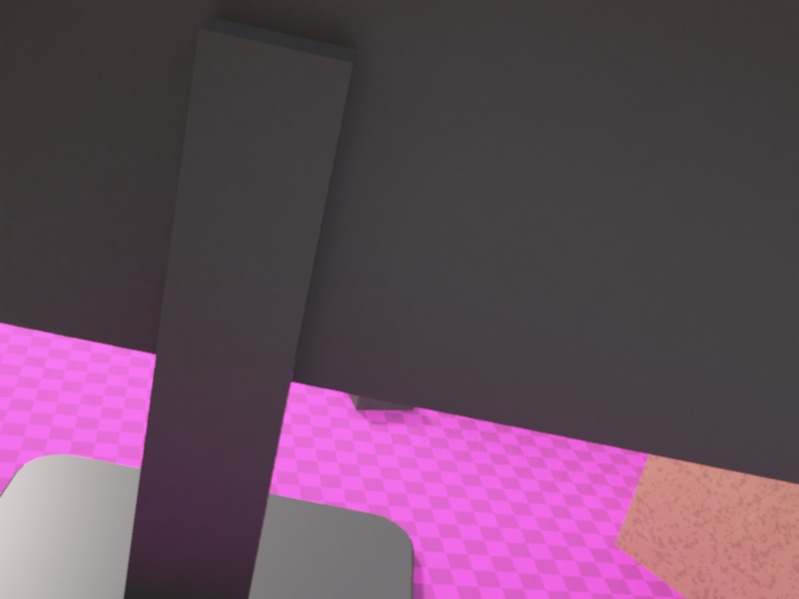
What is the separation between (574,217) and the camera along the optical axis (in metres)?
0.40

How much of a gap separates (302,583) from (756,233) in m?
0.28

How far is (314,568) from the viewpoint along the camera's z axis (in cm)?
51.8

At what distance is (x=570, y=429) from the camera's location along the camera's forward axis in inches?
17.49

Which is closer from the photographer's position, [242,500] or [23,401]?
[242,500]

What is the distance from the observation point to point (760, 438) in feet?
1.46

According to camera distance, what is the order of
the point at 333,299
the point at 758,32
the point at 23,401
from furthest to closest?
the point at 23,401 → the point at 333,299 → the point at 758,32

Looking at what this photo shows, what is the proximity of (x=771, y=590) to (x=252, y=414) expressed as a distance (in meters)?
0.31

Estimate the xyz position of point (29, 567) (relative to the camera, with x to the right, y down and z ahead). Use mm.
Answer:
(-175, 127, 475)

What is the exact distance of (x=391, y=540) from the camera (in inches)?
21.73

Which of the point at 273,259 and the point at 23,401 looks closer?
the point at 273,259

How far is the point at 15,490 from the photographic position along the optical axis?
0.52 m

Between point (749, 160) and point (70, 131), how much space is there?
267 millimetres

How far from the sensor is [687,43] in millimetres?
375

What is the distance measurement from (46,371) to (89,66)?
317 mm

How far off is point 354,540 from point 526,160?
0.25m

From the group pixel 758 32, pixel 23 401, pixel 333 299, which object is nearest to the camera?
pixel 758 32

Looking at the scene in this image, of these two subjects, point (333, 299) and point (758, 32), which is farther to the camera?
point (333, 299)

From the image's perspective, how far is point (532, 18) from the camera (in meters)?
0.37

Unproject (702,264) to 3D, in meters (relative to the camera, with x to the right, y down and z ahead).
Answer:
(0.124, -0.015, 0.411)

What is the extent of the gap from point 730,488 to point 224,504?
28.2 cm

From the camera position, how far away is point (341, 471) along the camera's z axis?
618mm

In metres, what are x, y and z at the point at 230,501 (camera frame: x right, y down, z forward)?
(-0.073, 0.087, 0.432)
